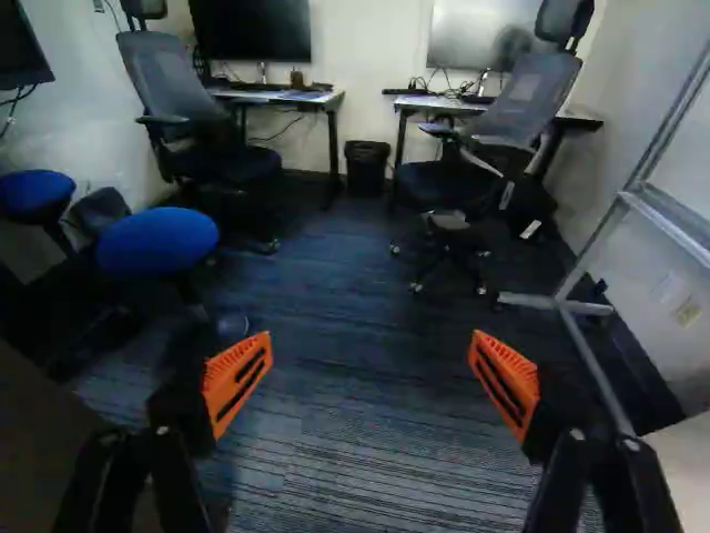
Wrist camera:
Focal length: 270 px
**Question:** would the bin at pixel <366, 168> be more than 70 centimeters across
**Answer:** No

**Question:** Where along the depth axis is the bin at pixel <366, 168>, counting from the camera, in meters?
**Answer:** 2.182 meters

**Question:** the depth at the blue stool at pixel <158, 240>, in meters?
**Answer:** 0.760 meters

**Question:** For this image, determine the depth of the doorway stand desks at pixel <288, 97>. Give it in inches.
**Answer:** 67.0 inches

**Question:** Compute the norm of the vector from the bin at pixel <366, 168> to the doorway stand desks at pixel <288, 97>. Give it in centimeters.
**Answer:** 74.4 centimeters

